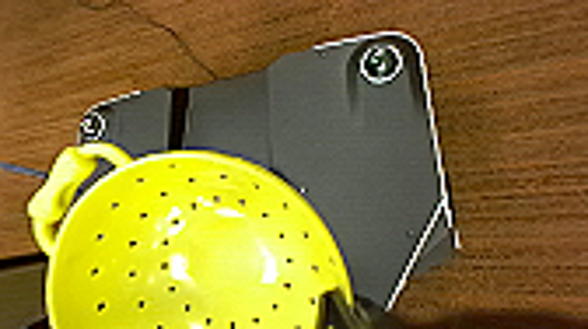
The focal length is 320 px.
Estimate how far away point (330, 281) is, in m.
0.134
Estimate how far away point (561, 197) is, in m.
0.557
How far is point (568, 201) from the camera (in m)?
0.551
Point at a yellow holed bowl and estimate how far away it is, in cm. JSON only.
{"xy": [197, 246], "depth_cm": 14.6}
